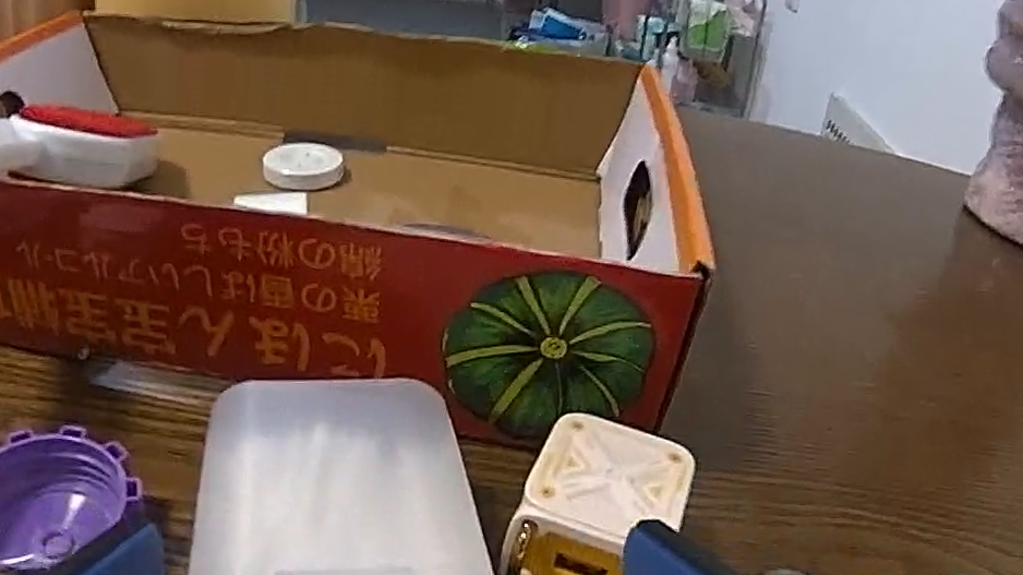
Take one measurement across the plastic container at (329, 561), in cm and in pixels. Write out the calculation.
Real span ~ 6.3 cm
Opposite edges: (190, 565), (489, 558)
Span in pixels = sqrt((489 - 190)**2 + (565 - 558)**2) = 299 px
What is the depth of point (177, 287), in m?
0.239
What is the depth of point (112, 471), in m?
0.201
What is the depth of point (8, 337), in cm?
26.9
